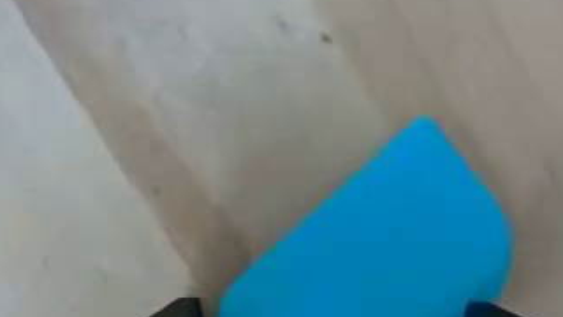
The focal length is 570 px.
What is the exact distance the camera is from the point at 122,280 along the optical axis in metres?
0.110

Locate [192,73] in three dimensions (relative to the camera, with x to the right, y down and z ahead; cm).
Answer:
(-1.6, -1.5, 10.8)

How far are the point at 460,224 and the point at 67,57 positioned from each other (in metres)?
0.079

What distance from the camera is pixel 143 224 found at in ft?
0.358

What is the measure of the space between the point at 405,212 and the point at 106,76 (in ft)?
0.199

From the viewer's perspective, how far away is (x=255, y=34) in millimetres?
108

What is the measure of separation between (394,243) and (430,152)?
0.059 feet

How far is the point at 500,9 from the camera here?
4.30 inches

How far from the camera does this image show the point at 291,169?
0.361ft

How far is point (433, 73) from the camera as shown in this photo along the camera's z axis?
0.359 ft

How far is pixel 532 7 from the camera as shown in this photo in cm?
10.9

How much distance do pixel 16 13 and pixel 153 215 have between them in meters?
0.044

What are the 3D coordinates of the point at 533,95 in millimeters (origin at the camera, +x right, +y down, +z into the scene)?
(48, -12, 110)

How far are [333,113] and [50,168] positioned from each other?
0.054 metres

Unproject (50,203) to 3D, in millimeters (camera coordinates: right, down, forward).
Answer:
(-44, 9, 108)

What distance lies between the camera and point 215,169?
0.109m

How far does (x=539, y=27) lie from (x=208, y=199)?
0.070 metres

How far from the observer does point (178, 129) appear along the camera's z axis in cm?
10.8
